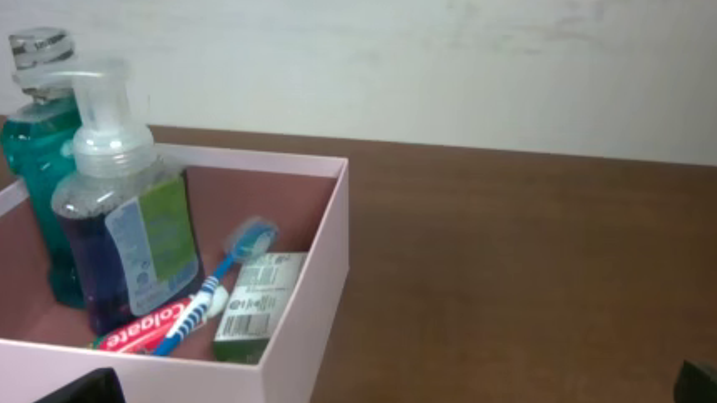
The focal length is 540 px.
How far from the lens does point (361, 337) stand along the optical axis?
351 millimetres

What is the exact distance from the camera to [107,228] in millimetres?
309

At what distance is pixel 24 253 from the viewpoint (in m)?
0.347

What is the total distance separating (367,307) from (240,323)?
0.303ft

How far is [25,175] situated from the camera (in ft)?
1.083

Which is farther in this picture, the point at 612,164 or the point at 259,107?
the point at 259,107

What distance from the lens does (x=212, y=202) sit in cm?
40.1

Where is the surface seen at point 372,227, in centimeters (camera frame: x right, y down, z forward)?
(1.3, 2.2, 46.7)

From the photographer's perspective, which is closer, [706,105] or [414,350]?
[414,350]

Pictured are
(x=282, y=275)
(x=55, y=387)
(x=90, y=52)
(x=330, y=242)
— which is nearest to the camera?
(x=55, y=387)

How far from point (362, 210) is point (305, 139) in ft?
0.591

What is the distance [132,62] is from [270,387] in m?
0.524

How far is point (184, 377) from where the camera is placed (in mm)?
215

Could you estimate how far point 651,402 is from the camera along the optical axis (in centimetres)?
30.4

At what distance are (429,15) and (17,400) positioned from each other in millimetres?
480

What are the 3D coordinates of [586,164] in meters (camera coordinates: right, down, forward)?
(0.251, -0.041, 0.583)

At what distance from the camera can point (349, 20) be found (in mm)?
576

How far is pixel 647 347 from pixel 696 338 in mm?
37

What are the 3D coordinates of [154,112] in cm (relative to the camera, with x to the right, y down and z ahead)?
(-24.4, -10.7, 66.2)

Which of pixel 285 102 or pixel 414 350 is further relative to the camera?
pixel 285 102

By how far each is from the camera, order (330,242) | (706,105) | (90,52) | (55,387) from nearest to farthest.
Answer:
(55,387) < (330,242) < (706,105) < (90,52)

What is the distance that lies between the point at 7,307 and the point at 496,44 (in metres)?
0.482

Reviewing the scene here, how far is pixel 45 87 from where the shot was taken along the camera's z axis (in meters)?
0.310
